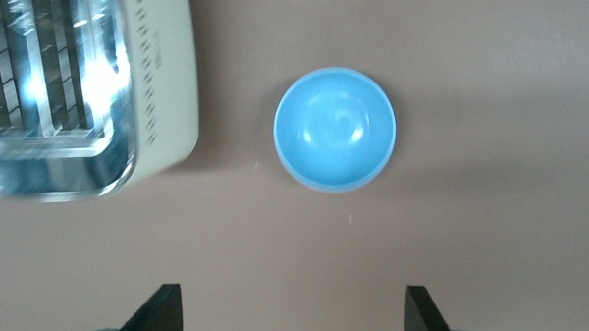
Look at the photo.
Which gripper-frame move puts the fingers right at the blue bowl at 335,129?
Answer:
31 millimeters to the right / 78 millimeters up / 300 millimeters forward.
